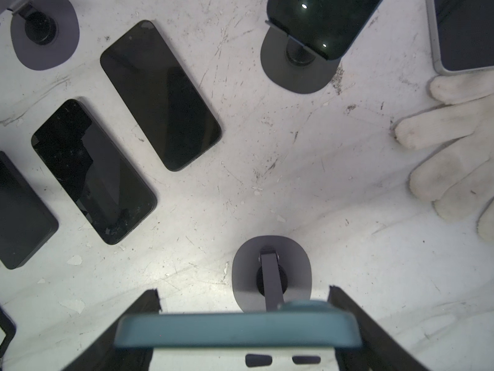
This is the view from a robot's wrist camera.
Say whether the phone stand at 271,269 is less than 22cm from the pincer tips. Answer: yes
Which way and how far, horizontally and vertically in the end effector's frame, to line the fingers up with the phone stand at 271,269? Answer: 2.8cm right and 6.6cm down
